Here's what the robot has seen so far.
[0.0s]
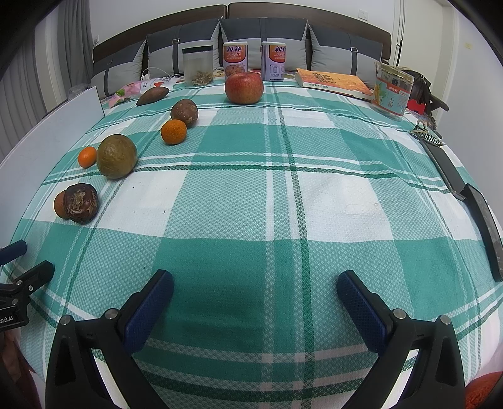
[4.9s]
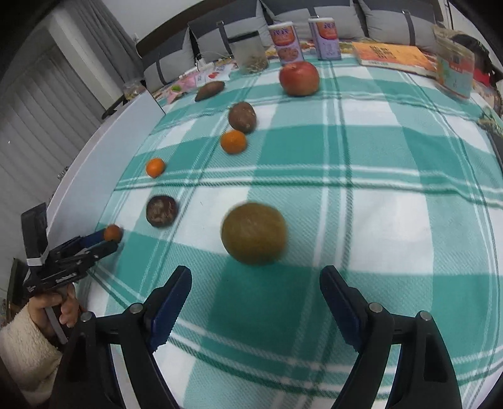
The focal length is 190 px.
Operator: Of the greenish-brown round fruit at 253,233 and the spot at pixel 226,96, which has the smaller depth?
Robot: The greenish-brown round fruit at 253,233.
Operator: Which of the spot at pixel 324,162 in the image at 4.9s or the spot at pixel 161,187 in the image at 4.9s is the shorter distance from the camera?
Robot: The spot at pixel 324,162 in the image at 4.9s.
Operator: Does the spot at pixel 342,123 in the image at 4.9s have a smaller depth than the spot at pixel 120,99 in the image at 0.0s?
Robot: Yes.
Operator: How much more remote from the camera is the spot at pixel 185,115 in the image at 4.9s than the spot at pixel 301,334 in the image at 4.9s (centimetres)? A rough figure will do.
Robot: Approx. 27 cm.
